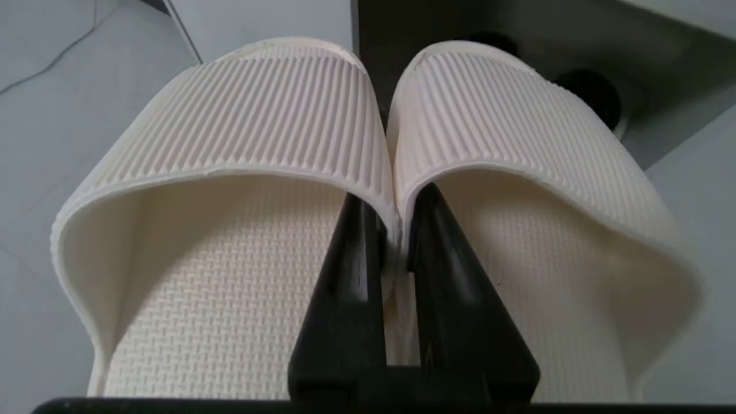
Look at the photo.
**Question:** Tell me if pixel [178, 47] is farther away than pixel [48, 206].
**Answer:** yes

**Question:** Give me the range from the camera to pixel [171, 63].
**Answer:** around 98.1 cm

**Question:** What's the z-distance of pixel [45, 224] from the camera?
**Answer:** around 82.6 cm

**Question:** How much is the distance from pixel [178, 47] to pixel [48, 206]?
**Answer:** around 49.8 cm

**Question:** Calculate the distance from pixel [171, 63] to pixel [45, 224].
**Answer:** around 48.6 cm

